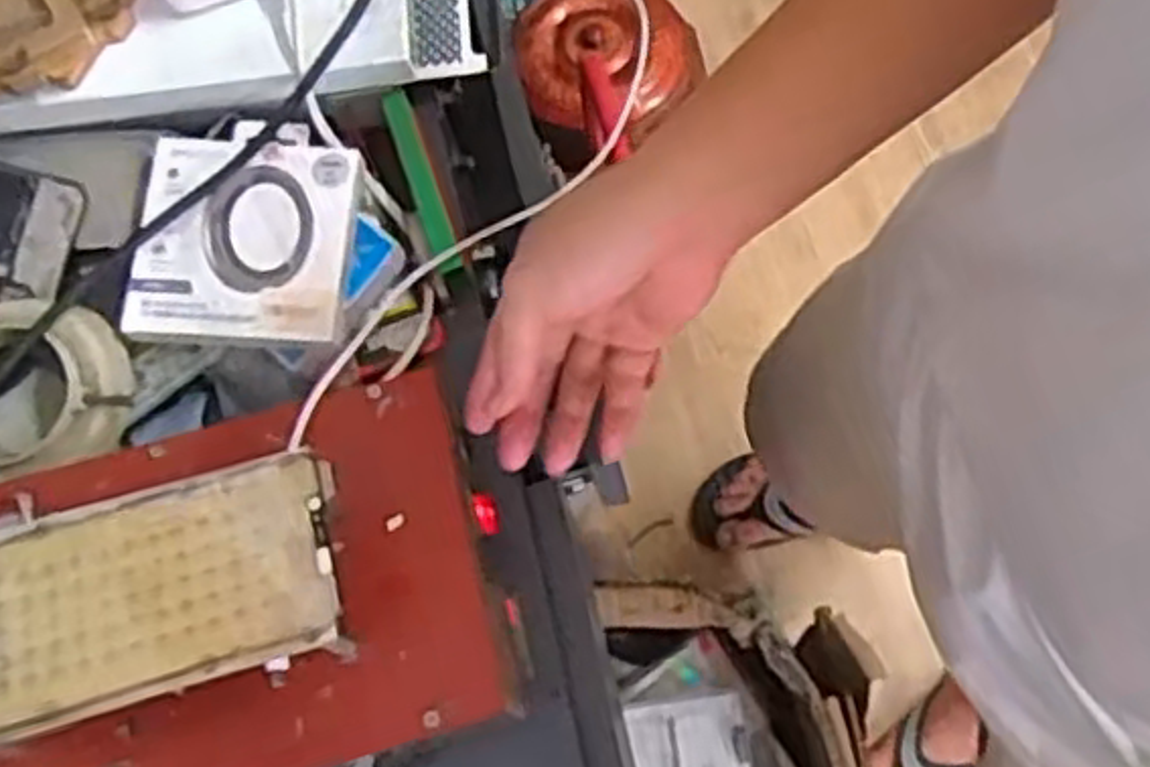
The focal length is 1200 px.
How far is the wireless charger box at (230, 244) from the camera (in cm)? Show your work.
Opposite edges: (131, 261), (351, 261)
Physical size ≈ 11.4 cm
Apparent size = 351 - 131 = 220 px
Depth = focal length * physical size / apparent size = 1200 * 11.4 / 220 = 62.2 cm
